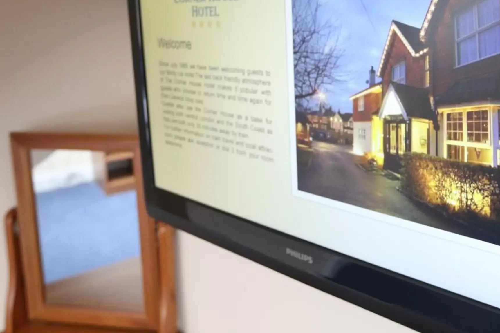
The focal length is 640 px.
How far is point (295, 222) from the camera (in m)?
0.847
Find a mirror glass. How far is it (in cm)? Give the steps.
Position in the image: (88, 229)
Endpoints: (70, 149), (104, 309)
Apparent span = sqrt((104 - 70)^2 + (309 - 149)^2) = 164 px
True span ≈ 34.2 cm
Depth = focal length * true span / apparent span = 640 * 34.2 / 164 = 133.5 cm
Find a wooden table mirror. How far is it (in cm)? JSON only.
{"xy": [87, 258], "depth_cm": 136.2}
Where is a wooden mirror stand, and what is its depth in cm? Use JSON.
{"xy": [86, 323], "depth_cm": 136.4}
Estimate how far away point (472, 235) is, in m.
0.672
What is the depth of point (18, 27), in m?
1.339
